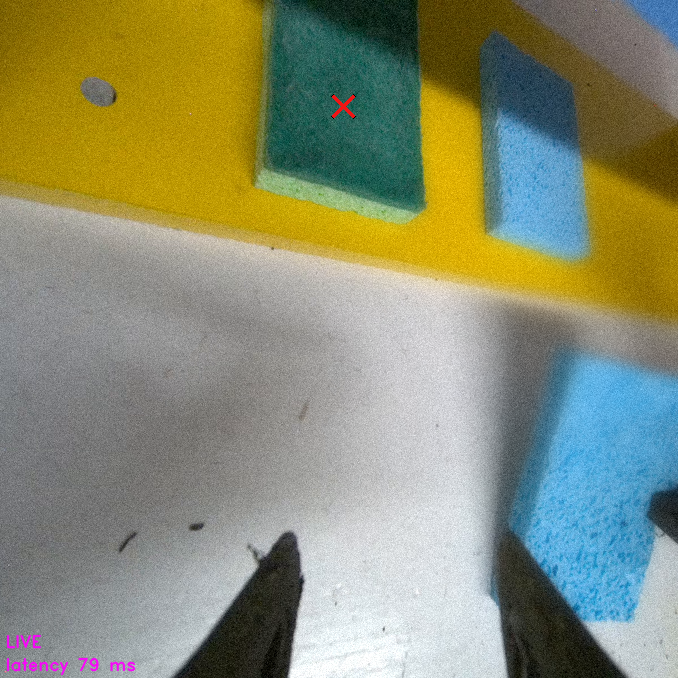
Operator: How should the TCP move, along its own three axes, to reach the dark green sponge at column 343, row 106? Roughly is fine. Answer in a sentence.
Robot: It's 1 in left, 4 in up and 5 in forward.
